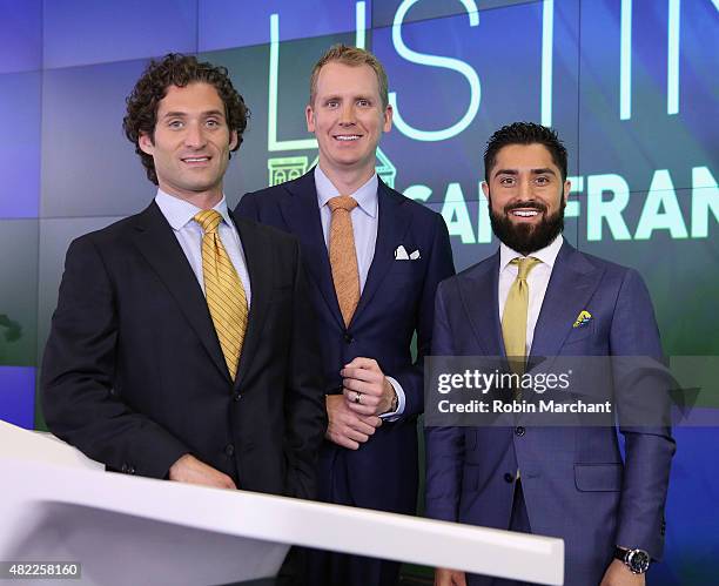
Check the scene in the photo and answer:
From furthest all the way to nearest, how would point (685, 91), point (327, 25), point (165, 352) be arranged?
point (327, 25) > point (685, 91) > point (165, 352)

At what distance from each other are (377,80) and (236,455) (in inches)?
44.7

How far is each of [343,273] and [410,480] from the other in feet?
1.98

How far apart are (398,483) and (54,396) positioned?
3.32 feet

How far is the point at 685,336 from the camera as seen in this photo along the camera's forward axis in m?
3.62

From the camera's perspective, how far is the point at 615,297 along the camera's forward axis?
193cm

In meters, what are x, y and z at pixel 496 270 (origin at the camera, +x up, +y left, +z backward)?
(0.06, -0.35, -2.15)

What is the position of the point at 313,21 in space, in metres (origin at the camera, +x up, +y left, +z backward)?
(1.44, 0.25, -4.47)

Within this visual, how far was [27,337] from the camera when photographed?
5141 millimetres

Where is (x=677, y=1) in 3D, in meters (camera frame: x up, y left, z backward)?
(1.24, -1.35, -3.59)

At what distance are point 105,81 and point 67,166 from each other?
0.56 m

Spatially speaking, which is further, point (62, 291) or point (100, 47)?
point (100, 47)

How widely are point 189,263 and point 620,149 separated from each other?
2544mm

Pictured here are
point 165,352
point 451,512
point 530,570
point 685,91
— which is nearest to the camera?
point 530,570

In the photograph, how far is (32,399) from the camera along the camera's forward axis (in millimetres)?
5082

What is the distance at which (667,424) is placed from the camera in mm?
1912

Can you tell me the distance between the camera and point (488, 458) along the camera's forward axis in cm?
199

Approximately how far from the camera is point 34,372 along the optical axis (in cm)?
510

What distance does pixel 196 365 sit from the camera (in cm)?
168

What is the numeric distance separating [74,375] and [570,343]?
3.53 feet

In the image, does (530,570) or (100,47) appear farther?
(100,47)

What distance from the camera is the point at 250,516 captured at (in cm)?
68
